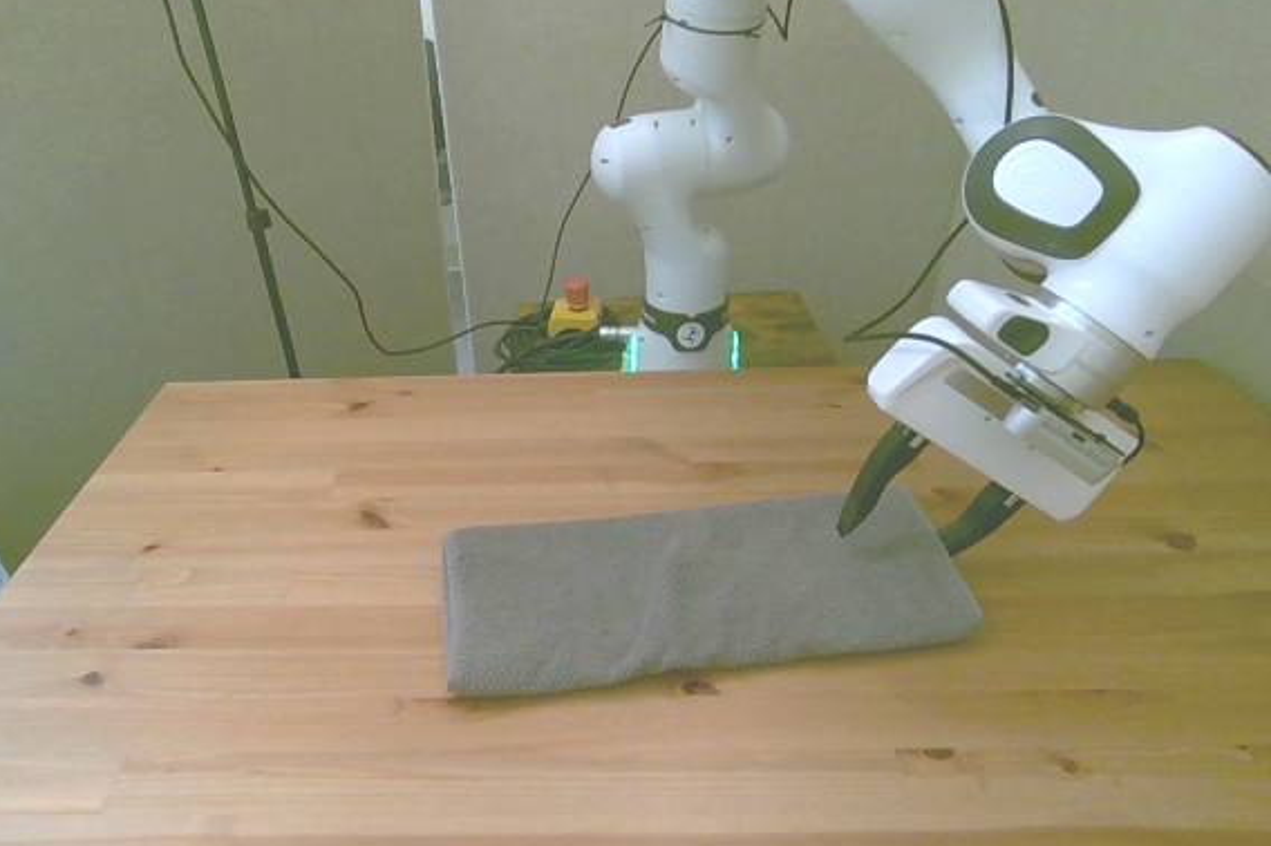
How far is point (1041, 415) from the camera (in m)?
0.613
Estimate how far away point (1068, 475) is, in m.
0.633
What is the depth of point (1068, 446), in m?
0.625
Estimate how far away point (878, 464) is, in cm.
63.8
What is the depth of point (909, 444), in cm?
62.7
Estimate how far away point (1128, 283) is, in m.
0.553
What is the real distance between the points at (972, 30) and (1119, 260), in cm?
24.6
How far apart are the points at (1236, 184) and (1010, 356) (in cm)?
15.5
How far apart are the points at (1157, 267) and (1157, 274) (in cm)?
0.4
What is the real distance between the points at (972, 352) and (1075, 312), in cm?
6.7
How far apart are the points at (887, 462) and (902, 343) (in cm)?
8.7
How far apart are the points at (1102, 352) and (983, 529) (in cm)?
16.2
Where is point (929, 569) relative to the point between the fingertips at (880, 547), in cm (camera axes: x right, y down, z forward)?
3.8, 1.7, -0.2
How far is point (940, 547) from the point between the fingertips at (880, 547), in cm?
4.7
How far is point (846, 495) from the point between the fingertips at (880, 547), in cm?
5.5
